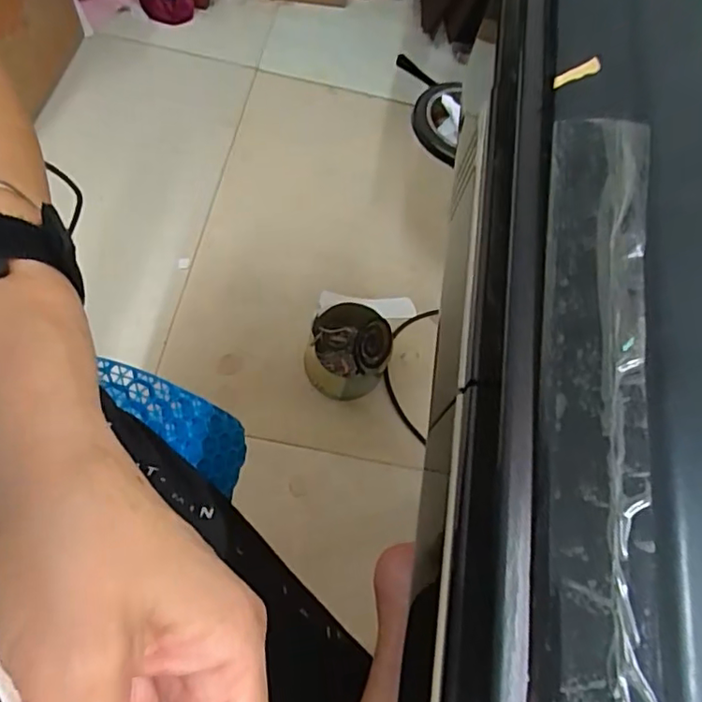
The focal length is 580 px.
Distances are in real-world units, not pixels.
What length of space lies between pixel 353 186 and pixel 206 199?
0.278 meters

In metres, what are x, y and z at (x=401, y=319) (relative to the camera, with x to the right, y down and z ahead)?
(0.089, -0.056, 1.024)

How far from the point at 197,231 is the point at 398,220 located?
37.0cm

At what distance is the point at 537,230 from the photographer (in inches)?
8.49

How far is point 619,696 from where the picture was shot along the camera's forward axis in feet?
0.485

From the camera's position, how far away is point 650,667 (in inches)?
5.90

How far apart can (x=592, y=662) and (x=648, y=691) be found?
14 mm

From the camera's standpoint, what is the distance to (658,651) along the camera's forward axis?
15.1cm

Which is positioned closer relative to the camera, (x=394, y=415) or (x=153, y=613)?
(x=153, y=613)

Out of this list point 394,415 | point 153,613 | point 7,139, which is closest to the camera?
point 153,613

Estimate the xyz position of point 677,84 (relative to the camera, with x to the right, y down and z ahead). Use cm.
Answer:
(12.8, -10.4, 22.7)

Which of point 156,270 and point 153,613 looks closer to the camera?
point 153,613

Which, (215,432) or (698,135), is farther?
(215,432)

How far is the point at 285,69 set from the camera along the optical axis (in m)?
1.202

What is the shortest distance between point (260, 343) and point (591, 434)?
826 millimetres

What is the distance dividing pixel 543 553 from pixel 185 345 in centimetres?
85.7

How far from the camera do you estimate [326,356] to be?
3.170 ft

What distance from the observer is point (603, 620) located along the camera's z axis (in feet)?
0.508

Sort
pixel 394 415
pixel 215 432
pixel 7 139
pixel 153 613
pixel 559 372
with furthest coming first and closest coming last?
pixel 394 415, pixel 215 432, pixel 7 139, pixel 559 372, pixel 153 613

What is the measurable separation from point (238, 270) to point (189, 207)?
16.5 centimetres

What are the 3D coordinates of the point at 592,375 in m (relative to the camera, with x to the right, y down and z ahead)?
(0.077, 0.008, 0.183)

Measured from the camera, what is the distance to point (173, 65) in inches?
46.77

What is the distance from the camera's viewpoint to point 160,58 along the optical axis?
3.898 feet
